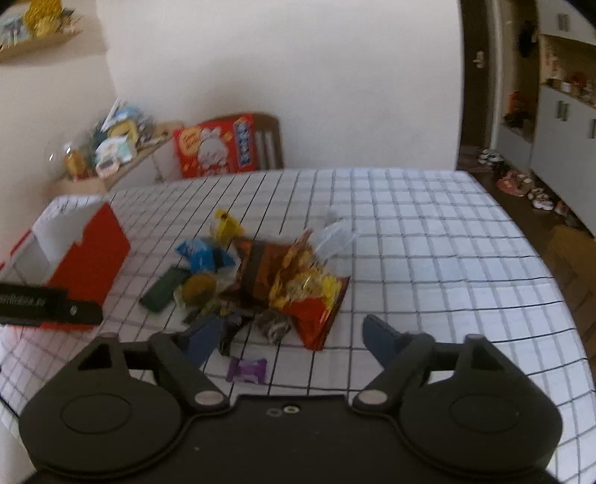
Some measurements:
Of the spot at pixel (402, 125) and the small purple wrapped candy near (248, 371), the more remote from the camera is the spot at pixel (402, 125).
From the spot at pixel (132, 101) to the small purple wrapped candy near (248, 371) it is 137.5 cm.
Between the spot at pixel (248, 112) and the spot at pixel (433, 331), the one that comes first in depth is the spot at pixel (433, 331).
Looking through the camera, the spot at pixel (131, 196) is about 63.9 cm away.
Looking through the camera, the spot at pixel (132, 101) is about 103.0 cm away.
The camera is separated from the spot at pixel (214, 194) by 55.5 cm.
